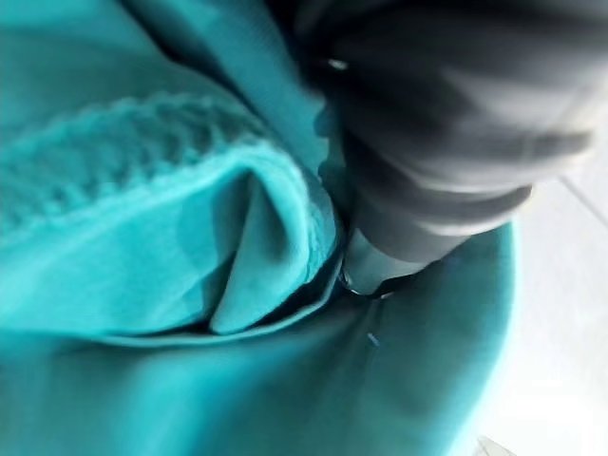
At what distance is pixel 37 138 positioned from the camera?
0.358 ft

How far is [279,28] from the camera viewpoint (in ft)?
0.227

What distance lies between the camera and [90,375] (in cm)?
10.1

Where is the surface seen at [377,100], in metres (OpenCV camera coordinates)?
(0.018, -0.039, 0.079)

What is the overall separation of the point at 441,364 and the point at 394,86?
7.6 cm

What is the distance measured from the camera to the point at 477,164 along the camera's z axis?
0.082 meters

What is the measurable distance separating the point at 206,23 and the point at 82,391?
0.401 ft

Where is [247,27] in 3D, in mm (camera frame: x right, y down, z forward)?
(-15, -51, 70)

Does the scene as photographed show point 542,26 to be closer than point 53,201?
Yes

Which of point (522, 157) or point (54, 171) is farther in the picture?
point (54, 171)

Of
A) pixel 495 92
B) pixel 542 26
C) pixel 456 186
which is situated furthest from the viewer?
pixel 456 186

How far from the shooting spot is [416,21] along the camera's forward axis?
0.141 ft

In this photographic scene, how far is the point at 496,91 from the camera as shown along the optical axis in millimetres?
62

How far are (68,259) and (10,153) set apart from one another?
42 mm

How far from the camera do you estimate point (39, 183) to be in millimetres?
112

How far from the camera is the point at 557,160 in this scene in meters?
0.062

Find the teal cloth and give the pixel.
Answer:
(170,284)

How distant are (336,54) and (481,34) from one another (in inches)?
0.78
